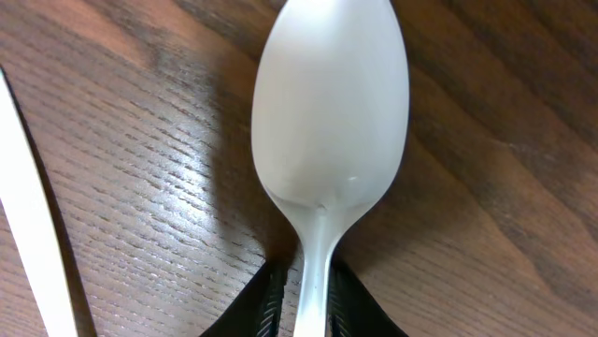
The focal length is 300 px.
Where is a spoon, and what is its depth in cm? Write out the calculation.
Pixel: (331, 95)
Endpoints: (256, 168), (397, 168)
Size in pixels = 397 - 256 = 141 px
True size ≈ 3.7 cm
Distance = focal length · true size / size in pixels = 300 · 3.7 / 141 = 7.9 cm
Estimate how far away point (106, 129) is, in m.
0.079
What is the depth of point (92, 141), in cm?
8.1
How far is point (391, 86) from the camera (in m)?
0.072
